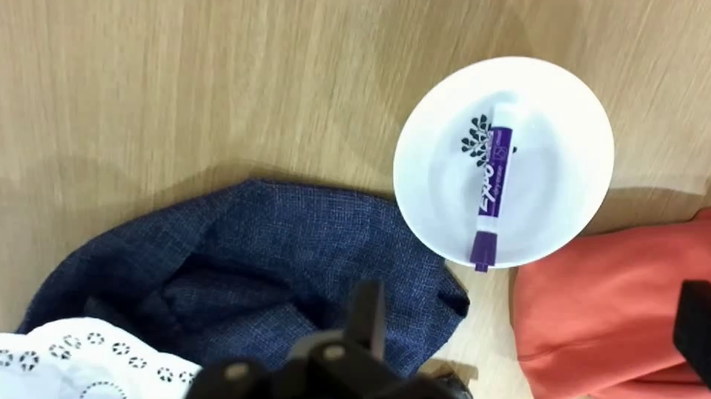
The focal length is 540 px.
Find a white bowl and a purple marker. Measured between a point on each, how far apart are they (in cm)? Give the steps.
White bowl: pixel (566, 169), depth ≈ 39.3 cm
Purple marker: pixel (495, 173), depth ≈ 36.6 cm
Gap across the image ≈ 5.5 cm
Depth gap = 39.3 - 36.6 = 2.7 cm
Straight-line distance = √(gap across the image² + depth gap²) = √(5.5² + 2.7²) = 6.1 cm
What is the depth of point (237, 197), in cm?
41.0
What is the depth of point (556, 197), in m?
0.398
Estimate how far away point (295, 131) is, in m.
0.396
